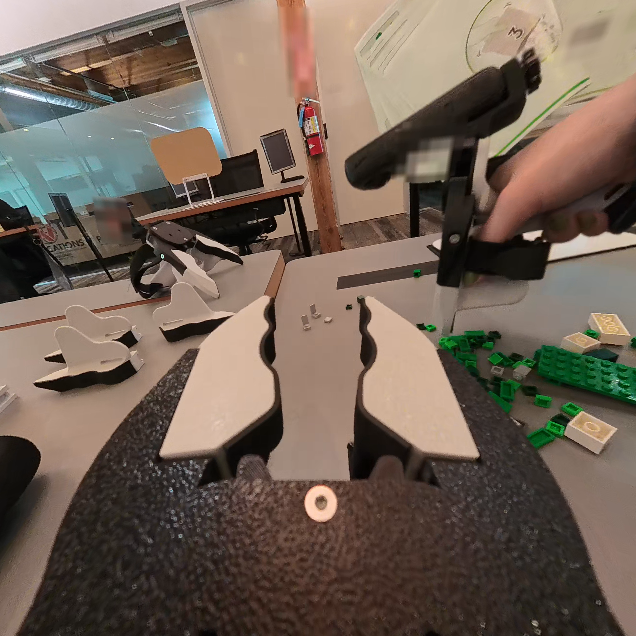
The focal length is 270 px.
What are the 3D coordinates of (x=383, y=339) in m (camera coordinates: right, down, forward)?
(0.024, 0.008, 0.098)

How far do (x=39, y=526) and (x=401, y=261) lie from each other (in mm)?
478

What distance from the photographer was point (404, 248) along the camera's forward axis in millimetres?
506

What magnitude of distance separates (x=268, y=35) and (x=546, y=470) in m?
4.054

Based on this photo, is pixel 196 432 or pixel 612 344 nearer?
pixel 196 432

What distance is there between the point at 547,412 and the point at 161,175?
4.463 m

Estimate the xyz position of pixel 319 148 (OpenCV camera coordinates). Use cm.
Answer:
(1.4, -131.1, 206.4)

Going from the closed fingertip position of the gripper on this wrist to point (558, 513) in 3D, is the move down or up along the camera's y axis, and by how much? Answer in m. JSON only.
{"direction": "down", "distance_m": 0.047}

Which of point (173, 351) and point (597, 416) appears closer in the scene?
point (597, 416)

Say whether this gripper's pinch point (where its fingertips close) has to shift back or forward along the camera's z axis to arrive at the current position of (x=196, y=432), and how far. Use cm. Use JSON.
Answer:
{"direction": "back", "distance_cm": 7.8}

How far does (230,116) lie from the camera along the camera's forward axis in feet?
10.210

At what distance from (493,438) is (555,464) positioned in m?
0.137

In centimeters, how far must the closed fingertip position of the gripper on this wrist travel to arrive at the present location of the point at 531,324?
23.5

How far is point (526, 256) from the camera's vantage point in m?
0.166

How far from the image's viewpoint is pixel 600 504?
133 mm

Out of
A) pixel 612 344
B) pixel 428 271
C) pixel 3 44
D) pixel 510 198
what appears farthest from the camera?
pixel 3 44

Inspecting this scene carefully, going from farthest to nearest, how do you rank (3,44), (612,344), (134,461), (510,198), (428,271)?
(3,44) > (428,271) > (612,344) > (510,198) > (134,461)

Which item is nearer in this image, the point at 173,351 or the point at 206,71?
the point at 173,351

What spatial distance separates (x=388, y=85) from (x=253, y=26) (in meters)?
3.691

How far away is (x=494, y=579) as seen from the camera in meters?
0.041

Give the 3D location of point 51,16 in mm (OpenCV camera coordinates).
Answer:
(-2647, -2996, 2651)

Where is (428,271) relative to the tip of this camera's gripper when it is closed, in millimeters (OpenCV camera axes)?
(165, -60, 254)

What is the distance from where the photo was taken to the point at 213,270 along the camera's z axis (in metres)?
0.514

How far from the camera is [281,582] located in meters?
0.041

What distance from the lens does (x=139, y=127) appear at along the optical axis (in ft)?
10.745

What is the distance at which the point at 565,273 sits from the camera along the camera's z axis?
32.3cm

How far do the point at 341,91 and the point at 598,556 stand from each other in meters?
3.914
